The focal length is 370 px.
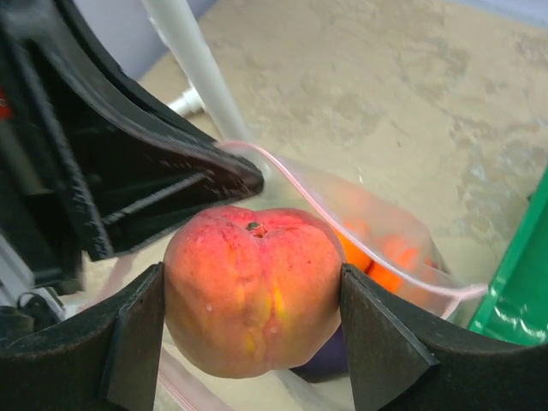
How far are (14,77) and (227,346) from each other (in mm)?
100

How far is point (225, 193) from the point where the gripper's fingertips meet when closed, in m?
0.05

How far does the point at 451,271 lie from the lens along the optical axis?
1.374 ft

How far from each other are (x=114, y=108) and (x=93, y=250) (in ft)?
0.21

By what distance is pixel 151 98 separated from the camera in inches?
6.04

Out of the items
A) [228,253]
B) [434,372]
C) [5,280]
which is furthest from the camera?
[5,280]

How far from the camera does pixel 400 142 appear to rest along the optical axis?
495 mm

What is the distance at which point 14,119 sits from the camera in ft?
0.32

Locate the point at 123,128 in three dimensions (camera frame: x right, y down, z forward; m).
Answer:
(-0.051, -0.026, 0.124)

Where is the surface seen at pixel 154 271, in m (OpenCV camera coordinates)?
(-0.042, 0.023, 0.129)

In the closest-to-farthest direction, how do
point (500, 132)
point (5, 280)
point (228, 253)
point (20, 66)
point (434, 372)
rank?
point (434, 372) < point (20, 66) < point (228, 253) < point (500, 132) < point (5, 280)

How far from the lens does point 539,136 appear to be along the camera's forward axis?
462 mm

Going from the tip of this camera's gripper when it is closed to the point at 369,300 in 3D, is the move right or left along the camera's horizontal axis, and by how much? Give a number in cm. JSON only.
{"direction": "right", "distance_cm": 3.4}

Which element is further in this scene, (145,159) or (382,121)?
(382,121)

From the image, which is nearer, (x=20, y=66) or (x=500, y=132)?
(x=20, y=66)

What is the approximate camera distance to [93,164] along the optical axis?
0.14m

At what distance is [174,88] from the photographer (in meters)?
0.61

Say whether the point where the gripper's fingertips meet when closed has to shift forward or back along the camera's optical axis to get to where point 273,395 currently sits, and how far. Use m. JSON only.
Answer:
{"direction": "forward", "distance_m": 0.256}

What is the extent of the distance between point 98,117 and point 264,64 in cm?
51.7

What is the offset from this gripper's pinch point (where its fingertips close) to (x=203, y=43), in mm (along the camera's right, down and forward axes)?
(-45, -149, 129)

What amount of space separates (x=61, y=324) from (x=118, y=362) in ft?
0.05

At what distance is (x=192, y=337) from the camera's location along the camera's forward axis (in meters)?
0.13

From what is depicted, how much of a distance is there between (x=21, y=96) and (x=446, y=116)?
50.5cm

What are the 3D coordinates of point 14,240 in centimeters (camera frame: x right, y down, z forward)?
(-8.8, 1.2, 12.2)

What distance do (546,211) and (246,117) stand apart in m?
0.40

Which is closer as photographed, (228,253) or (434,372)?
(434,372)

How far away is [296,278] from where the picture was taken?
12.8 cm
